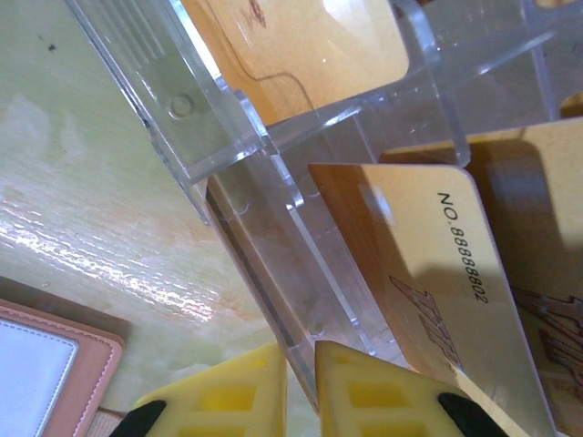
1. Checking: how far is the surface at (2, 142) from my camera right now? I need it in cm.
about 11.0 cm
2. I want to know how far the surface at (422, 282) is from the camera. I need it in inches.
about 3.2 in
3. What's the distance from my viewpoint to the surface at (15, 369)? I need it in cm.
about 13.3 cm
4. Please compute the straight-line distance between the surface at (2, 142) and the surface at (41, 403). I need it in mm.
about 103 mm
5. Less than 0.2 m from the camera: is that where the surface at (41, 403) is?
yes
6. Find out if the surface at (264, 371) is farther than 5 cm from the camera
yes
